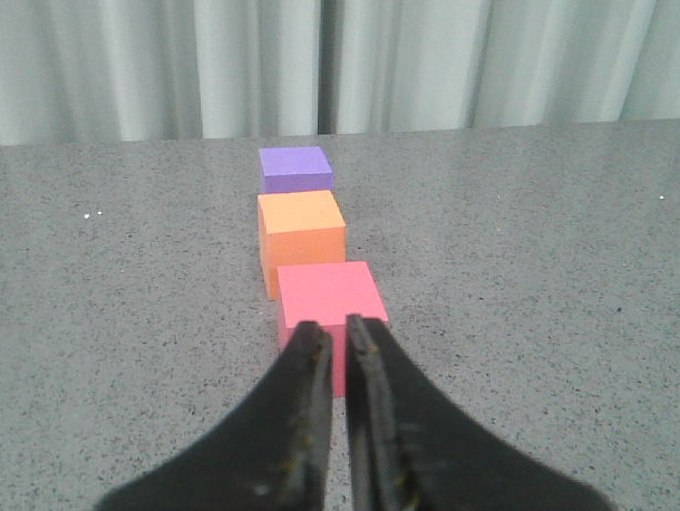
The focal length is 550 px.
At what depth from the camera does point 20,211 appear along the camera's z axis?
518 mm

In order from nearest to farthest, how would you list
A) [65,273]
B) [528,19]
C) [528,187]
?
[65,273] → [528,187] → [528,19]

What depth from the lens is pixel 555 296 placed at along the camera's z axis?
1.470 feet

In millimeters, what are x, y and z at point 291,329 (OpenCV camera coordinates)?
(-27, 42, 312)

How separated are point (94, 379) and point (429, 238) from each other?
0.30 meters

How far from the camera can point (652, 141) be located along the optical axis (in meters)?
0.75

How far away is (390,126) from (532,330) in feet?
1.43

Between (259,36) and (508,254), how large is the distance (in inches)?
15.90

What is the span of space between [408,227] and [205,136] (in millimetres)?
314

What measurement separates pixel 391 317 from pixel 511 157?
1.166 ft

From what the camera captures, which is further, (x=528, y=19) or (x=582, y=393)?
(x=528, y=19)

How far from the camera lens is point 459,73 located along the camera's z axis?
0.71 m

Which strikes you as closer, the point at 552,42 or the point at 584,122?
the point at 552,42

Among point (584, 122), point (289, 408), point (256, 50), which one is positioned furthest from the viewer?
point (584, 122)

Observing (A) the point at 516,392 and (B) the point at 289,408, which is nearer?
(B) the point at 289,408

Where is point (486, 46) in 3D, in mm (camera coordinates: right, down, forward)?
(201, -287, 742)

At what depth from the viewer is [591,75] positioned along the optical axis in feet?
2.58

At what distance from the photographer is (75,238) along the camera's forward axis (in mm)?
485

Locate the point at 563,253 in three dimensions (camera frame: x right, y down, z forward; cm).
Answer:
(20.3, -0.2, 50.0)

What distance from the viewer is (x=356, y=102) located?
0.71 meters

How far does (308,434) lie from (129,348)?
0.34 metres

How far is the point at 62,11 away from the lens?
60.5cm

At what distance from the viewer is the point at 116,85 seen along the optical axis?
2.086ft
